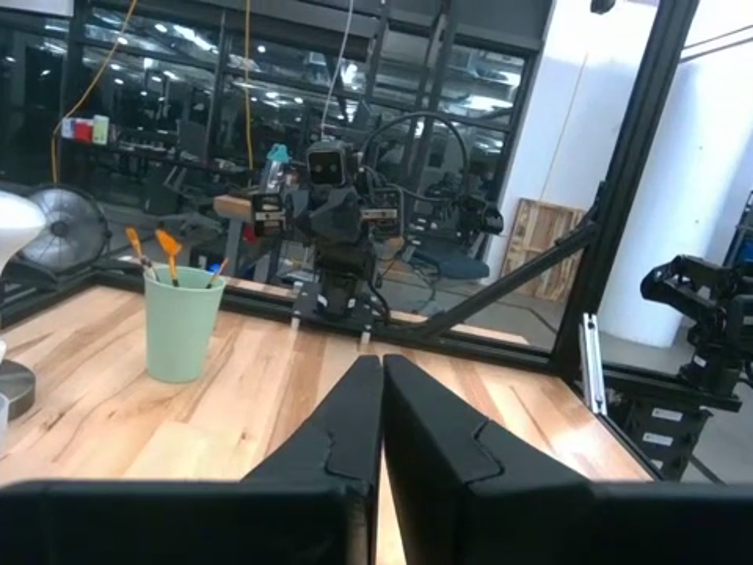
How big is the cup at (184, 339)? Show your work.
Actual size ≈ 12.2 cm
Endpoints: (184, 267), (184, 382)
Apparent size = 382 − 267 = 115 px
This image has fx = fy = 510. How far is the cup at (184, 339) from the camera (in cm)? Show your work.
Depth = focal length × actual size / apparent size = 510 × 12.2 / 115 = 54.1 cm
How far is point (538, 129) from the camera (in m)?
4.401
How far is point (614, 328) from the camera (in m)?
3.864
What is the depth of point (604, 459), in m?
0.551
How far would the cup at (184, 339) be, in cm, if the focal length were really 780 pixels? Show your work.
Depth = focal length × actual size / apparent size = 780 × 12.2 / 115 = 82.7 cm
